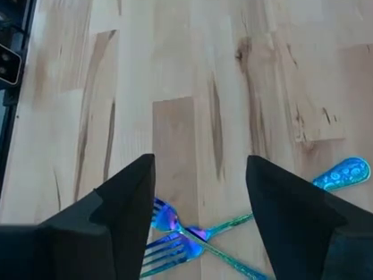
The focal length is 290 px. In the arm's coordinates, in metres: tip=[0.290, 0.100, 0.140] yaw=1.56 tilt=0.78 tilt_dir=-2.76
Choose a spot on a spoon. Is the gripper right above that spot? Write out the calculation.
Spoon: at (343, 173)
Going straight down, the gripper lands at: (252, 196)
Gap right in the picture ≈ 0.070 m
Gap up in the picture ≈ 0.017 m
Picture right, in the arm's axes = (cos(yaw), sin(yaw)) = (cos(1.56), sin(1.56)) = (0.011, 1.000)
Picture up, in the arm's axes = (-sin(yaw), cos(yaw)) = (-1.000, 0.011)
Move = gap right · picture right + gap up · picture up = 0.070 · (0.011, 1.000) + 0.017 · (-1.000, 0.011) = (-0.016, 0.070) m
Target = tip + move = (0.290, 0.100) + (-0.016, 0.070) = (0.274, 0.170) m
Distance to move = √((-0.016)² + 0.070²) = 0.072 m
Lined up (within 0.02 m)? 0.072 ≥ 0.02, so no
